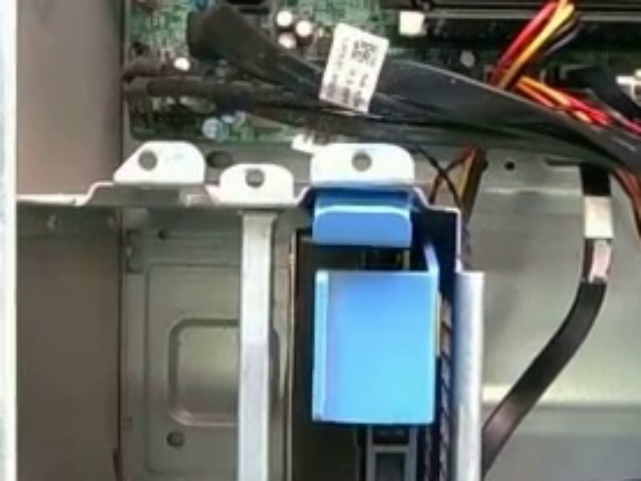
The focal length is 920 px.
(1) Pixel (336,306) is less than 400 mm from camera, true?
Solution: yes
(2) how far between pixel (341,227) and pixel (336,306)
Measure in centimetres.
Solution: 1.4
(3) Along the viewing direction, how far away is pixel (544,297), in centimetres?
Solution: 31.0
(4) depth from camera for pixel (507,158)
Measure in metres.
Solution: 0.303
